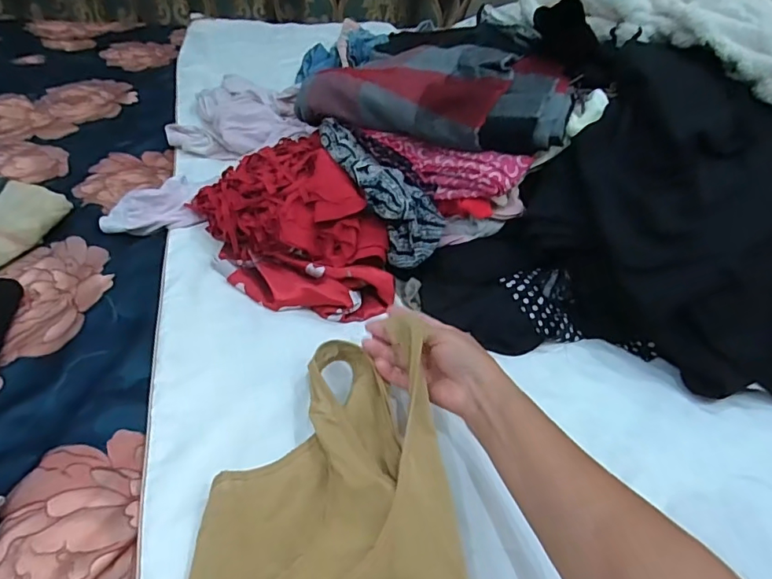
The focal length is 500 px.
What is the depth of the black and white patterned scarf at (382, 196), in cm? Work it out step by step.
Endpoints: (328, 119), (413, 269)
Physical size ≈ 22.8 cm
Size in pixels = √((413 − 328)² + (269 − 119)²) = 172 px
Depth = focal length × physical size / size in pixels = 500 × 22.8 / 172 = 66.3 cm
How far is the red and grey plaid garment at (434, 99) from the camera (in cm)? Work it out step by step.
Endpoints: (308, 78), (568, 122)
Physical size ≈ 35.8 cm
Size in pixels = √((568 − 308)² + (122 − 78)²) = 264 px
Depth = focal length × physical size / size in pixels = 500 × 35.8 / 264 = 67.8 cm
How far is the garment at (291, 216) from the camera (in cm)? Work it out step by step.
Endpoints: (246, 155), (366, 319)
Physical size ≈ 26.2 cm
Size in pixels = √((366 − 246)² + (319 − 155)²) = 203 px
Depth = focal length × physical size / size in pixels = 500 × 26.2 / 203 = 64.5 cm
